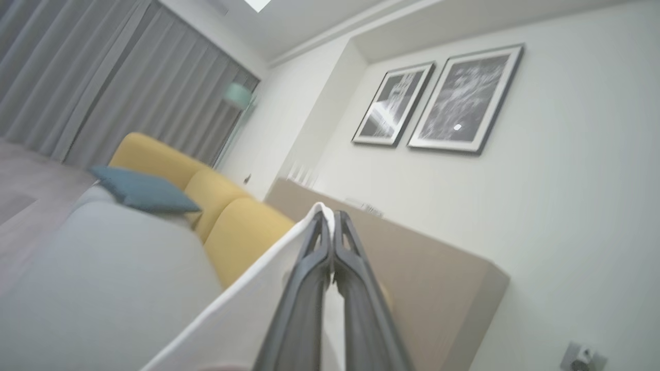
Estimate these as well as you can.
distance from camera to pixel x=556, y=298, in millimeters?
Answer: 773 mm.
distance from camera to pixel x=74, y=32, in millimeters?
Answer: 2427 mm.
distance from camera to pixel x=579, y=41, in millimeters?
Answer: 1048 mm.
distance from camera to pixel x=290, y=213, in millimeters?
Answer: 1606 mm.
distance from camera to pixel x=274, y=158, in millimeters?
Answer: 2118 mm.
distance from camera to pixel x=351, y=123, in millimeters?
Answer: 2048 mm.
